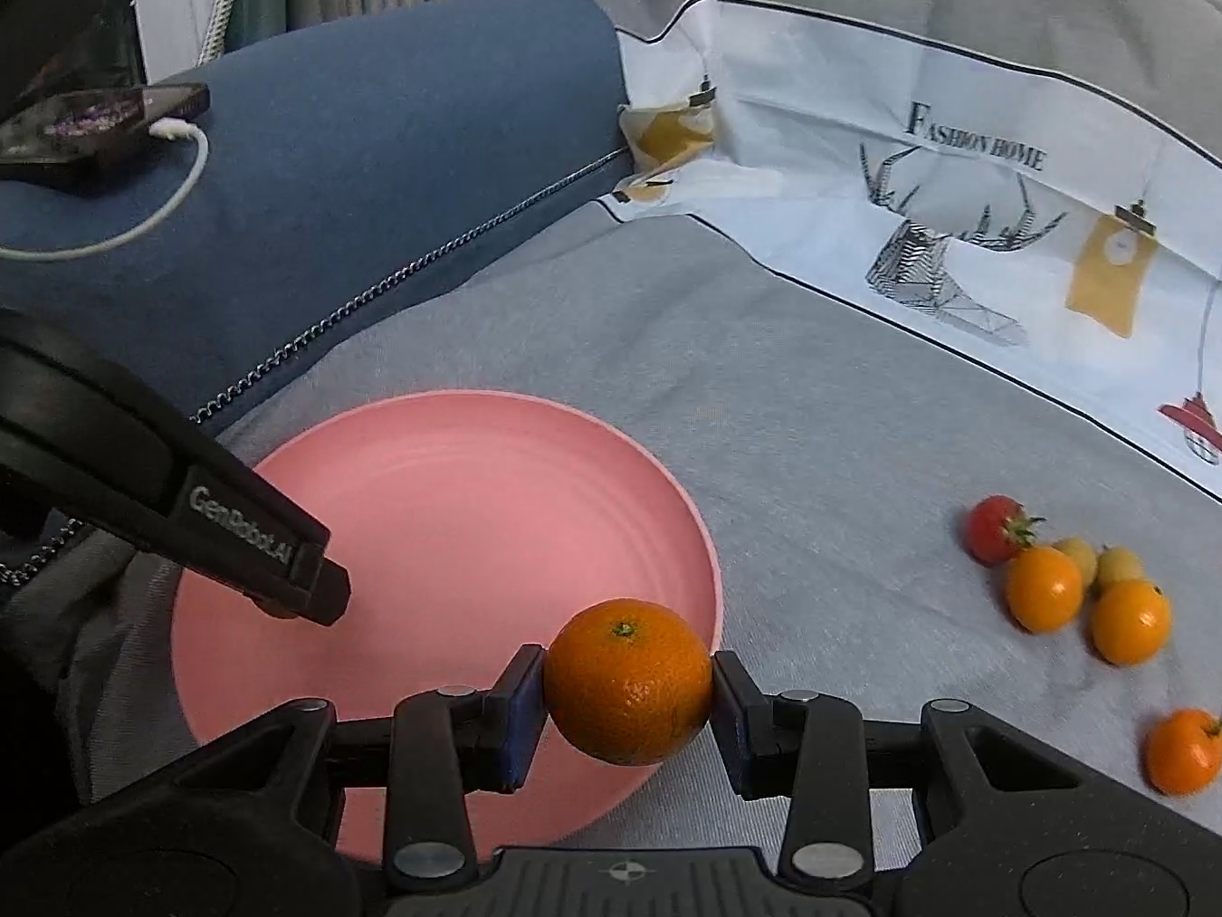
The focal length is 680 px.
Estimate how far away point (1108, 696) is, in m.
0.230
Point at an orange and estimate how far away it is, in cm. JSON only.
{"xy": [628, 673], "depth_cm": 12.4}
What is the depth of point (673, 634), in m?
0.132
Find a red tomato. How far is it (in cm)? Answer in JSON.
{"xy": [996, 530], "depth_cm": 27.2}
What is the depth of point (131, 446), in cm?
7.8
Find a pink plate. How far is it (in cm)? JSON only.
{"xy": [482, 517], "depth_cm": 26.8}
